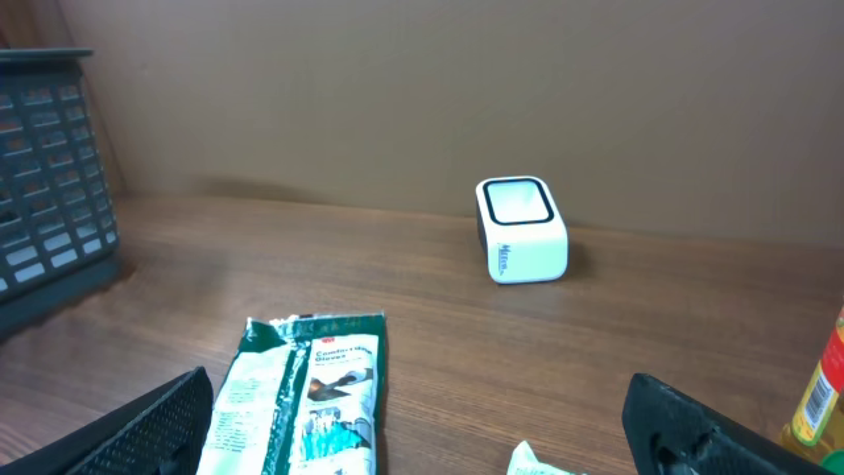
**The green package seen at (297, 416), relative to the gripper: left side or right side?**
left

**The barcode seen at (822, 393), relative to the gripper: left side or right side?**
right

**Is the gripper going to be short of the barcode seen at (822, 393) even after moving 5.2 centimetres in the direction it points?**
yes

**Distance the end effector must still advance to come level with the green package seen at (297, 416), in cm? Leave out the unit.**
15.4

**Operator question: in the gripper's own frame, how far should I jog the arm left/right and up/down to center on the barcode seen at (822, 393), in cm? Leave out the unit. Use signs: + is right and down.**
22.6, 10.8

